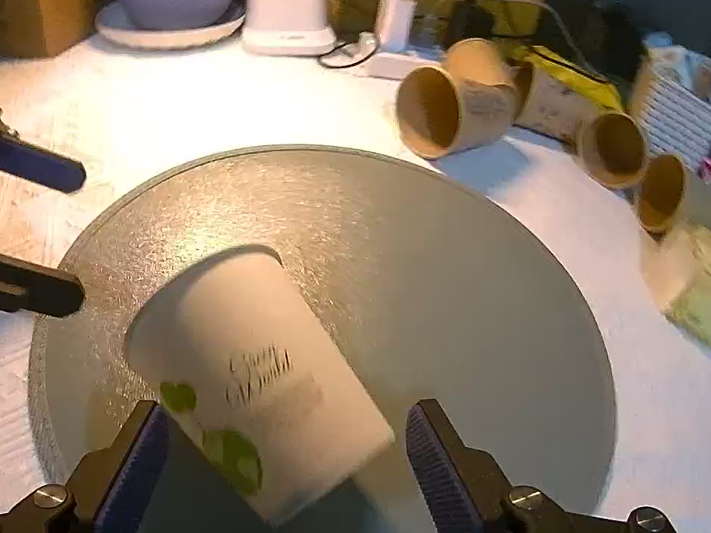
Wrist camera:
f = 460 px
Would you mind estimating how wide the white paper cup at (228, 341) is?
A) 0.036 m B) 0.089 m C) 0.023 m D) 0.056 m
D) 0.056 m
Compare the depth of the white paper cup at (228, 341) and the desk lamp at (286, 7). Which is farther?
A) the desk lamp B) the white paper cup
A) the desk lamp
